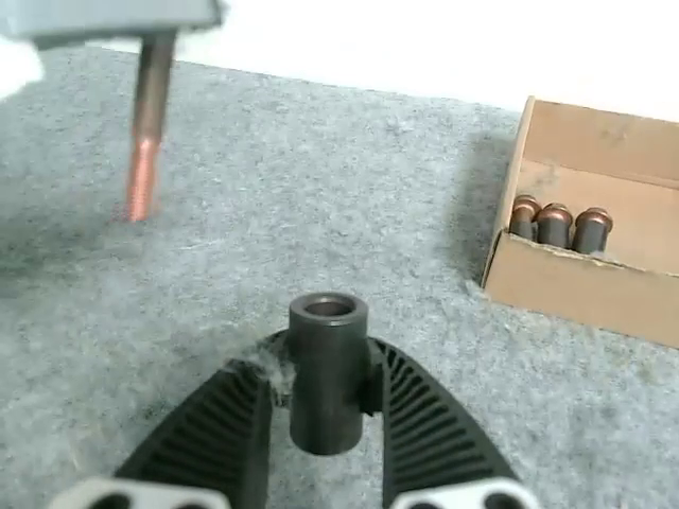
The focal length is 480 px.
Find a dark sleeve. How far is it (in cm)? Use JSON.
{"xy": [327, 366], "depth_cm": 10.9}
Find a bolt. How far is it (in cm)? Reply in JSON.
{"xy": [143, 132], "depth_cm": 15.7}
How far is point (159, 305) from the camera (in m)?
0.252
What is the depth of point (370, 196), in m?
0.340
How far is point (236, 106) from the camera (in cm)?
43.6
